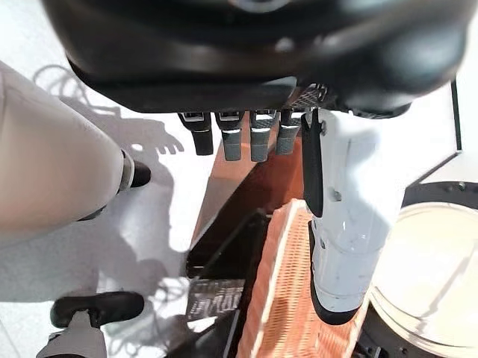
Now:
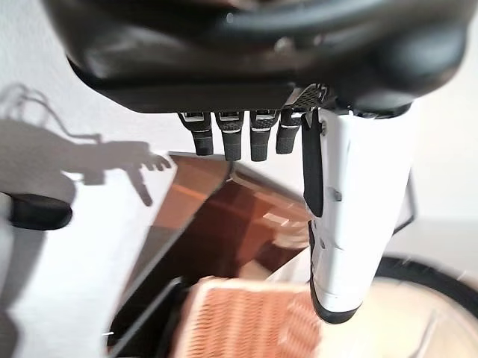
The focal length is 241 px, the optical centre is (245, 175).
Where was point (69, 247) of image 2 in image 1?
[151, 200]
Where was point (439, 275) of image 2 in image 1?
out of view
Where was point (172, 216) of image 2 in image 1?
[227, 167]
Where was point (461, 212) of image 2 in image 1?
out of view
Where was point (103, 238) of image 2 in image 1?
[175, 190]
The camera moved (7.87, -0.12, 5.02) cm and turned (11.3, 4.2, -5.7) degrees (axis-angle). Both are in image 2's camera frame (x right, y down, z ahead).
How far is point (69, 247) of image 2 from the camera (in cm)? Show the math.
In image 1: (151, 200)
Lens distortion: small
With the camera's turn undone = (151, 200) rotated by (-11.3, -4.2, 5.7) degrees = (121, 240)
Parallax in x = 121 − 69 = 52 px
Pixels from centre = 121 − 245 = -124 px
Depth = (focal length × move right − pixels from centre × move ahead) / parallax = (241 × 7.87 − (-124) × 5.02) / 52 = (1896.67 − (-622.48)) / 52 = 2519.15 / 52 = 48.4 cm
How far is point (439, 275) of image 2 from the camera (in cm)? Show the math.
In image 1: out of view, so can't triangulate
Estimated depth ≈ 41.1 cm
